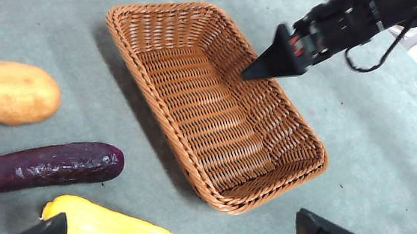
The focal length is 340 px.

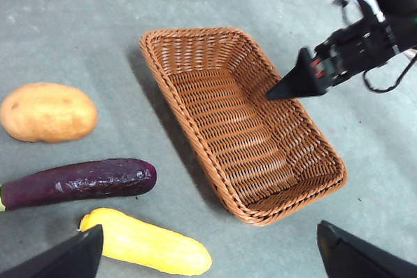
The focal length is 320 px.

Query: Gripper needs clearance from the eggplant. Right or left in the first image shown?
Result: right
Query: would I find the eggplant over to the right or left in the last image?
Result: left
